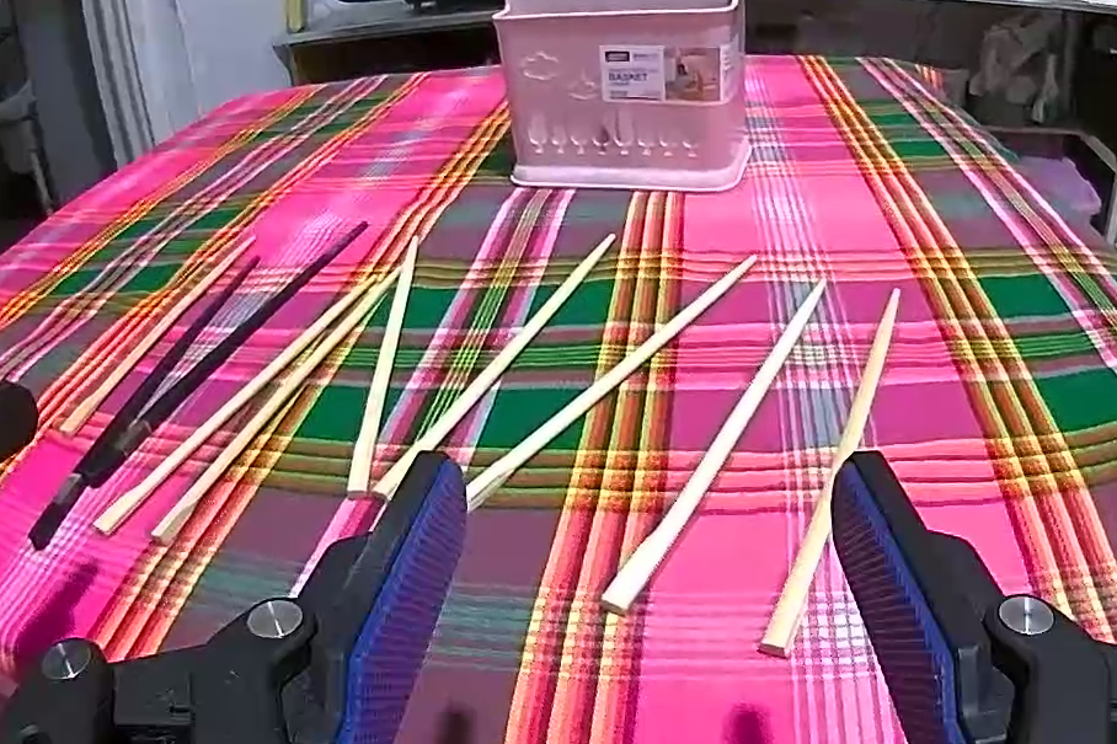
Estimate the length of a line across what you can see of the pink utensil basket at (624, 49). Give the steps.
Actual size ≈ 14.4 cm
Edge pixels: (505, 77), (743, 68)
Apparent size = √((743 − 505)² + (77 − 68)²) = 238 px
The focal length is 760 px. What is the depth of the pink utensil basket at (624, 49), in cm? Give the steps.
Depth = focal length × actual size ÷ apparent size = 760 × 14.4 ÷ 238 = 46.0 cm
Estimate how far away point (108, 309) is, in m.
0.36
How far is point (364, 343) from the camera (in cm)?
32.1
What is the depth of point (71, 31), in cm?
142.5
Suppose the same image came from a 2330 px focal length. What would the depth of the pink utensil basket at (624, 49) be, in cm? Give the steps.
Depth = focal length × actual size ÷ apparent size = 2330 × 14.4 ÷ 238 = 141.0 cm
